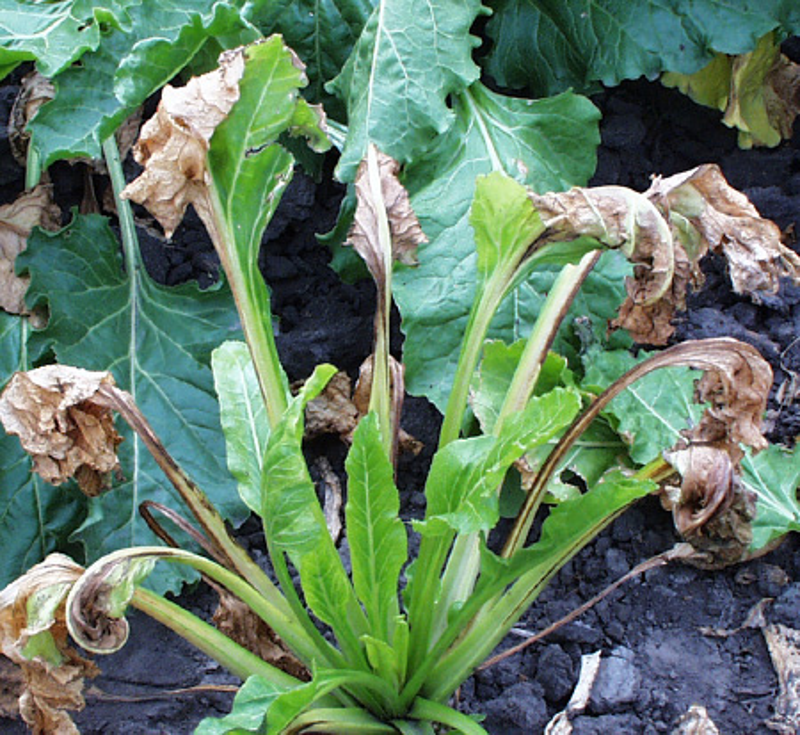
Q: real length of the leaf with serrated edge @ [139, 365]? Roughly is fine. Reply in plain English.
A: 0.21 m, roughly.
